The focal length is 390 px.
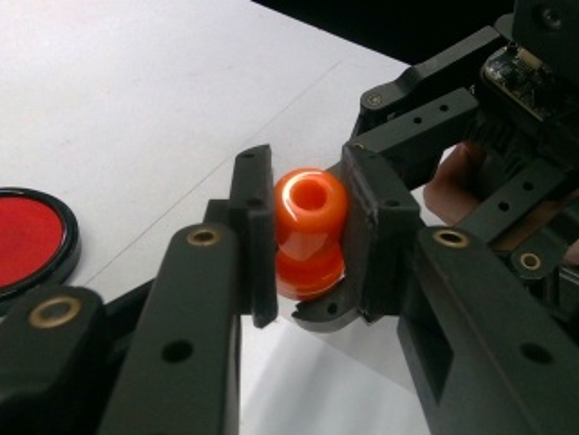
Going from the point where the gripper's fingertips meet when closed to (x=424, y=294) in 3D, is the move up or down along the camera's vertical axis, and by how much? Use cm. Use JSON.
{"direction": "down", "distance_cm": 1.9}

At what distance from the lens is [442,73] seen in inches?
5.51

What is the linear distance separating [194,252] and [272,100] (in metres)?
0.282

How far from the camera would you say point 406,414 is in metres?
0.176

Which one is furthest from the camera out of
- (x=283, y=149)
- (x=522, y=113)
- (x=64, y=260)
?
(x=283, y=149)

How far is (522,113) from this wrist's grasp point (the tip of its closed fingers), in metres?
0.078

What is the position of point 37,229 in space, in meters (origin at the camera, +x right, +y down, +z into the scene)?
(-0.121, 0.006, 0.184)

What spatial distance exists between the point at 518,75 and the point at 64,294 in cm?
14.0

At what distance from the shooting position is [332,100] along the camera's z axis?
352 millimetres

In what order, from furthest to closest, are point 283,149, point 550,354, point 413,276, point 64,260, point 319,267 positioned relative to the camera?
1. point 283,149
2. point 64,260
3. point 319,267
4. point 413,276
5. point 550,354

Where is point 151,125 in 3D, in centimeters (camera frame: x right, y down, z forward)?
(-9.8, -6.5, 27.4)

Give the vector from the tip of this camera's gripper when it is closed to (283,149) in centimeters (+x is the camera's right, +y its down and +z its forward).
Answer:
(-0.7, -4.5, 18.1)

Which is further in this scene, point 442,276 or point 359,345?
point 359,345

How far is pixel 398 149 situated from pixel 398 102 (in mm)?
19

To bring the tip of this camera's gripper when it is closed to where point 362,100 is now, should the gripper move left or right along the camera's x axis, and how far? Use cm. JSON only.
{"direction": "right", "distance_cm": 2.5}

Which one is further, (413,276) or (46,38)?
(46,38)

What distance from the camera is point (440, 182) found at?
178 millimetres

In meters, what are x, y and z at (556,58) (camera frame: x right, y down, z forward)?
(0.075, -0.045, 0.112)

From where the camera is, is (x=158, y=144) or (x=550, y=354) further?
(x=158, y=144)

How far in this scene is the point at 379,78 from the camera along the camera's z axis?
0.401 m

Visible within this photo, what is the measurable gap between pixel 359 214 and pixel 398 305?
22 millimetres

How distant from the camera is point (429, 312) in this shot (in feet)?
0.247

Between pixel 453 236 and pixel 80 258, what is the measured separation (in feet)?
0.592

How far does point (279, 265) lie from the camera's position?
0.338 ft

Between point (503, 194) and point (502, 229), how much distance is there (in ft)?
0.036

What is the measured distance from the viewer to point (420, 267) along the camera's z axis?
0.072 metres

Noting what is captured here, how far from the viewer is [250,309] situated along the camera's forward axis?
0.084 m
